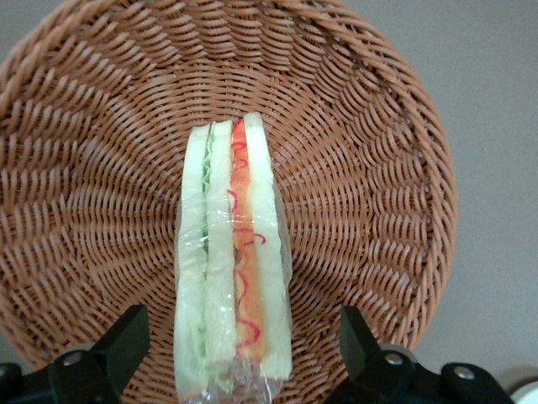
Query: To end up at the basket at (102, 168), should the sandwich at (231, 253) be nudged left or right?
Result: left
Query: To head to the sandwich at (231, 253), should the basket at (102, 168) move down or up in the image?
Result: down
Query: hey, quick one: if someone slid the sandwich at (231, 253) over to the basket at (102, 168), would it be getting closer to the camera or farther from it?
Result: farther
